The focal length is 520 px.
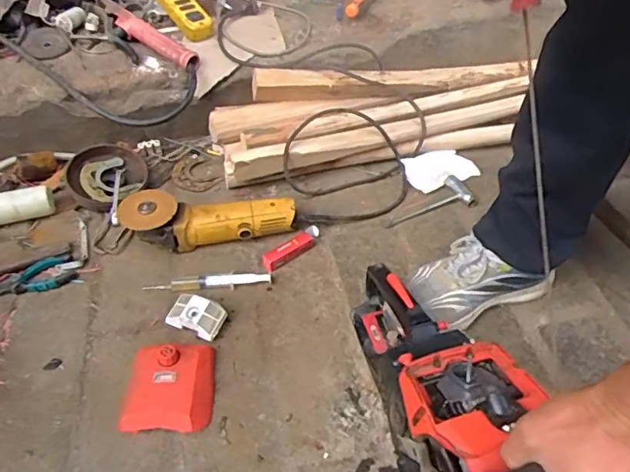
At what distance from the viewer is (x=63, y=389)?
2.305 feet

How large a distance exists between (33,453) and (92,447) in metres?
0.077

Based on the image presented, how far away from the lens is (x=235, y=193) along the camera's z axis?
995 mm

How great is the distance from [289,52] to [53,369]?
730 millimetres

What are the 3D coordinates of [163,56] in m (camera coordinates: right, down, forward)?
(-0.302, -0.356, 1.027)

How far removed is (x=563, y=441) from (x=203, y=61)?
90.6cm

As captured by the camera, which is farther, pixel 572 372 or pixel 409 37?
pixel 409 37

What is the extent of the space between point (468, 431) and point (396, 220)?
507 millimetres

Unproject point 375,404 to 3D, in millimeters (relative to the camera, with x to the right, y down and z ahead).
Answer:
(79, 221, 685)

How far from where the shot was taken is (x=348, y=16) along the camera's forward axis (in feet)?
3.697

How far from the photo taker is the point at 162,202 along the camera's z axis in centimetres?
85.5

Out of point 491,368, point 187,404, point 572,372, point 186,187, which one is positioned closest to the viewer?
point 491,368

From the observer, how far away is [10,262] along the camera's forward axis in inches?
34.10

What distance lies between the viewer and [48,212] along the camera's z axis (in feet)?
3.133

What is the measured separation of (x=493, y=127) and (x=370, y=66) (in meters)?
0.276

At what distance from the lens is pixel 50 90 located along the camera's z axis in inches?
40.33

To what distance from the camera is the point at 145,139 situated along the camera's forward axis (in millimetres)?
1069

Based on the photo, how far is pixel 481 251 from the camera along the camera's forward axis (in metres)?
0.715

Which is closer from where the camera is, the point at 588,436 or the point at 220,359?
the point at 588,436

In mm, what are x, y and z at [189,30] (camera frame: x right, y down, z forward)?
(-252, -413, 1038)

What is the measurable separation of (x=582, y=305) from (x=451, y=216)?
0.829 feet

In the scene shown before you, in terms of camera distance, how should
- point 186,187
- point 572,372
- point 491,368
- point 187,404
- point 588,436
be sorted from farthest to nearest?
point 186,187, point 572,372, point 187,404, point 491,368, point 588,436

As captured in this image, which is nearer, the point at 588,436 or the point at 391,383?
the point at 588,436
